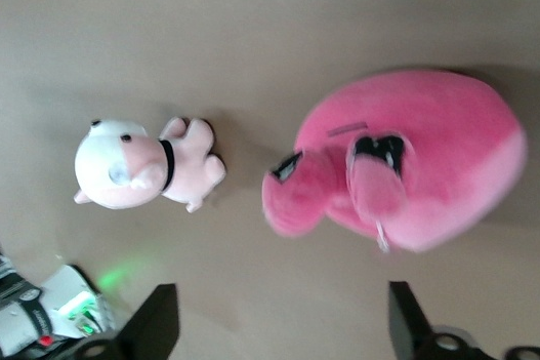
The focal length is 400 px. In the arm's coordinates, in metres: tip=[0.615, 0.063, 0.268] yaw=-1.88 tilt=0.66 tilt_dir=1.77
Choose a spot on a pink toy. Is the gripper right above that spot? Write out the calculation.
Pink toy: at (406, 156)
Going straight down, the gripper lands at: (366, 207)
Error right in the image ≈ 0.009 m
Error up in the image ≈ 0.021 m
Image right, in the arm's axes = (cos(yaw), sin(yaw)) = (cos(-1.88), sin(-1.88)) = (-0.304, -0.953)
Image up, in the arm's axes = (-sin(yaw), cos(yaw)) = (0.953, -0.304)
Move = error right × image right + error up × image up = 0.009 × (-0.304, -0.953) + 0.021 × (0.953, -0.304) = (0.017, -0.015) m
New position = tip + move = (0.615, 0.063) + (0.017, -0.015) = (0.632, 0.048) m
Distance to move = √(0.017² + (-0.015)²) = 0.023 m
Lined up (within 0.02 m)? 0.023 ≥ 0.02, so no
